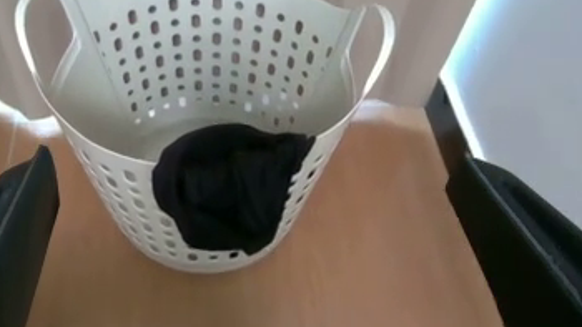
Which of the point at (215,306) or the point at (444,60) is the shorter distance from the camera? The point at (215,306).
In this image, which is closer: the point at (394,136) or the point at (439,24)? The point at (439,24).
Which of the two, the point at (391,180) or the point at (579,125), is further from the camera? The point at (391,180).
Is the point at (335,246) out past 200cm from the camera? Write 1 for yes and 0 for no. 0
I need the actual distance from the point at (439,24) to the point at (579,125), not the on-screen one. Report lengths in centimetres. 31.3cm.
